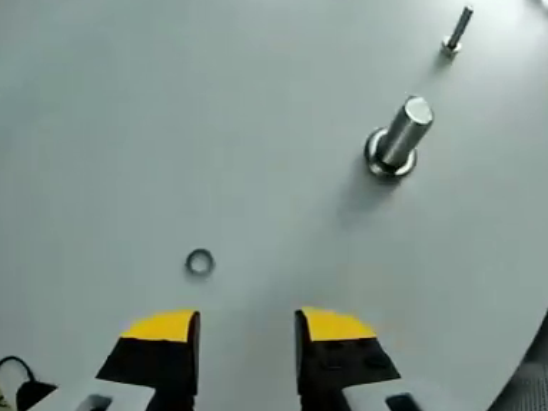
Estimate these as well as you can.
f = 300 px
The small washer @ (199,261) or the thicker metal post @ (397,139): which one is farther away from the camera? the small washer
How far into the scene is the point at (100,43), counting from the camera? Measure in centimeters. 25.4 centimeters
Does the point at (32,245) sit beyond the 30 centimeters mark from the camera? no
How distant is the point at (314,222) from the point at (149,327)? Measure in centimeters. 12.5 centimeters
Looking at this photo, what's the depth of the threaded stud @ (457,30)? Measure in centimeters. 19.9 centimeters
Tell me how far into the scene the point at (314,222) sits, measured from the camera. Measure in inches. 7.6 inches
